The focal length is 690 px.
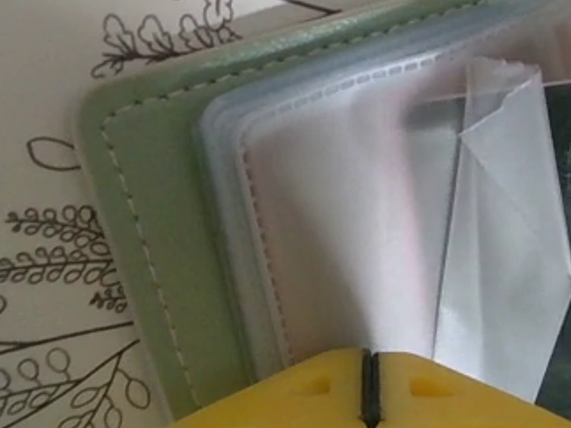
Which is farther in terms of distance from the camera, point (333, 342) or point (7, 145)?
point (333, 342)

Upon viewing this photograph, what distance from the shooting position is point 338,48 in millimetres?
86

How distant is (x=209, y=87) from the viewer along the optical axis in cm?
8.0

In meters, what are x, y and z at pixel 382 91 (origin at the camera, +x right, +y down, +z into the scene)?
(0.013, -0.016, 0.088)

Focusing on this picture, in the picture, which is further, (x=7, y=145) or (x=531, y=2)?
(x=531, y=2)

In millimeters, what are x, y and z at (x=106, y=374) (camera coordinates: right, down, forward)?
(-21, 19, 89)

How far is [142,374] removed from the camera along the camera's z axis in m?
0.09

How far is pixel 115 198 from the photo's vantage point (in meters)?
0.08

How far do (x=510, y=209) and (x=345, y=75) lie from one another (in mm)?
31

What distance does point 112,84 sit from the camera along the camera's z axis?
77 mm

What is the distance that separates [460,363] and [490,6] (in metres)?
0.05

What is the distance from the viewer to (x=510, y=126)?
92 millimetres

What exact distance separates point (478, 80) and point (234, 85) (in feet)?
0.11

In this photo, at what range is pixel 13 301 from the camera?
8.0 cm

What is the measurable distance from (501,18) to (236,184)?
0.05m

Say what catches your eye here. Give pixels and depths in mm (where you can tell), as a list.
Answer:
- card holder (140, 221): 82 mm
- clear sleeve (492, 241)

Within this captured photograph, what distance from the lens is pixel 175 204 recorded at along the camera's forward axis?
0.08 meters
